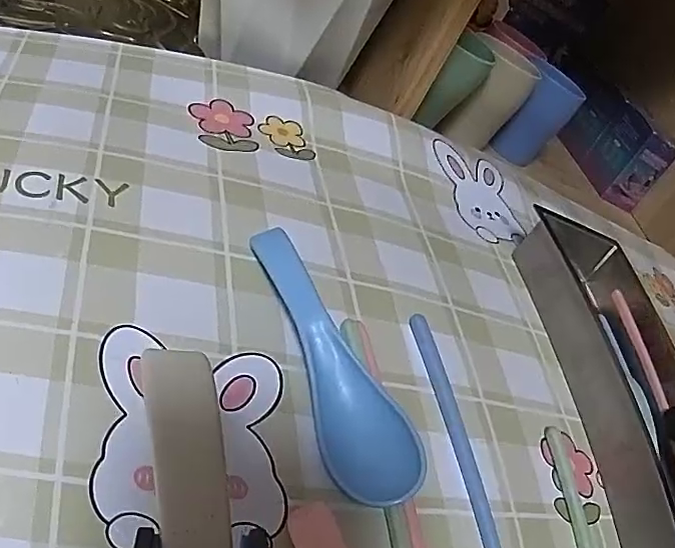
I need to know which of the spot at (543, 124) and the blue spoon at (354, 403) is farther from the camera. spot at (543, 124)
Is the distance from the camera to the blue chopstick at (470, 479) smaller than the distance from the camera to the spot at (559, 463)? yep
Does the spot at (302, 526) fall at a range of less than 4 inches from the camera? nope
